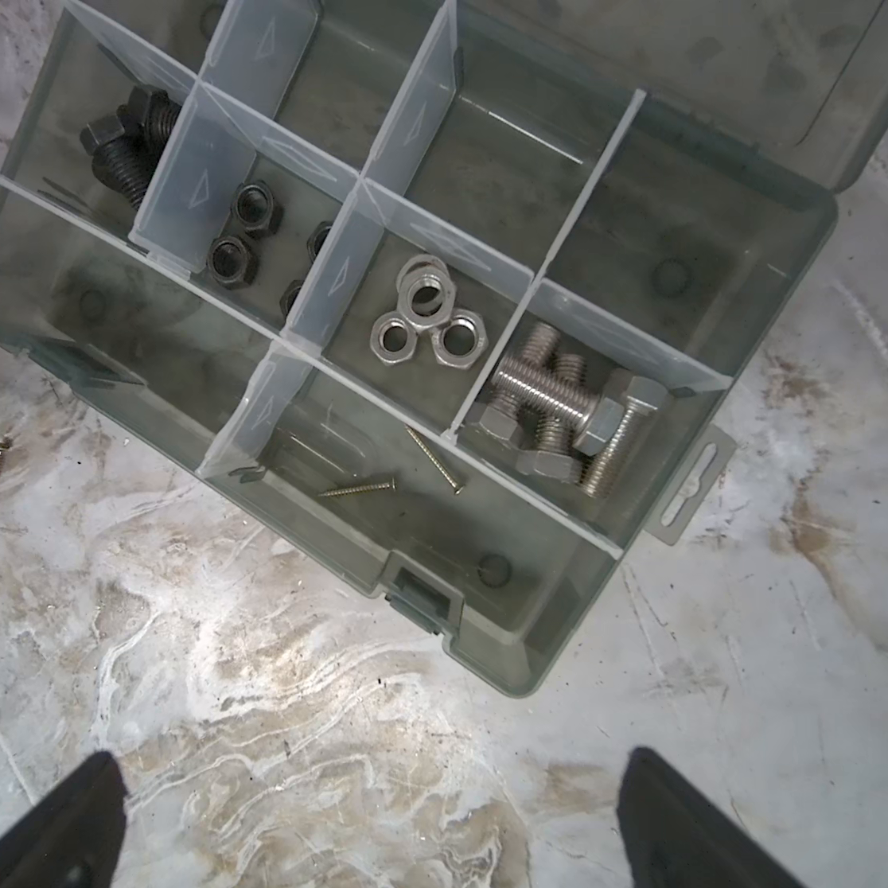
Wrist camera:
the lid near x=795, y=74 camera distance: 21.6 centimeters.
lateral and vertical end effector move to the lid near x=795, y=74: Right by 17.3 centimeters, up by 12.5 centimeters.
